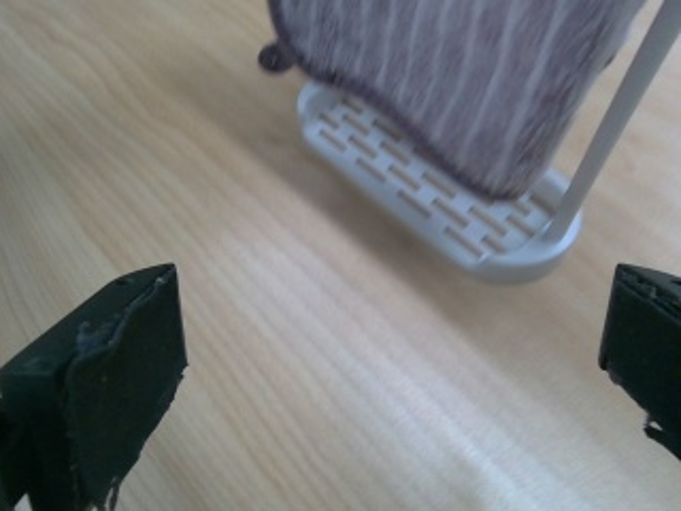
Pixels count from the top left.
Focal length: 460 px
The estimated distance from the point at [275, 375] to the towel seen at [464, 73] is 136 millimetres.
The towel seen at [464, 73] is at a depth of 153 millimetres.
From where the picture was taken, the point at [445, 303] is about 204 millimetres away.
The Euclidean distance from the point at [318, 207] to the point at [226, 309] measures 69 millimetres.
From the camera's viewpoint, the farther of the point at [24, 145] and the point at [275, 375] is the point at [24, 145].
